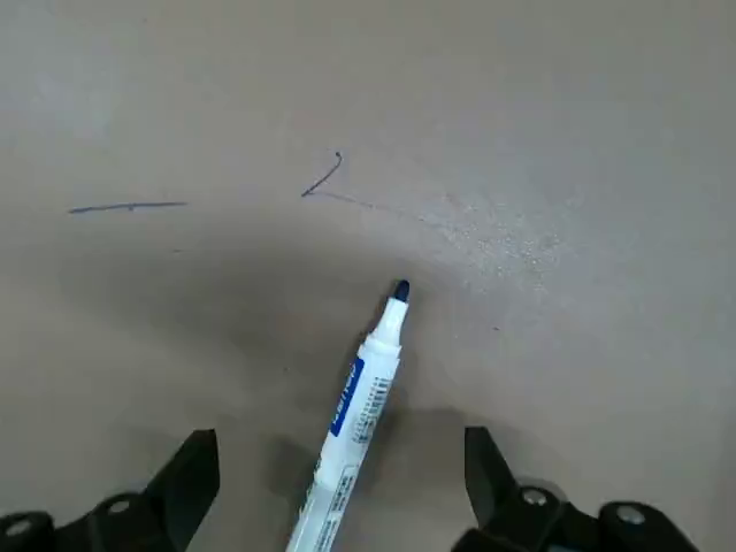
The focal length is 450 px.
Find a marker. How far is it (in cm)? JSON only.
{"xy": [355, 401], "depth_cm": 15.4}
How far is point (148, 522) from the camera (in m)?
0.092
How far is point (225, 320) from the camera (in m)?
0.165
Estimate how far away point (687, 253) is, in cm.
15.5
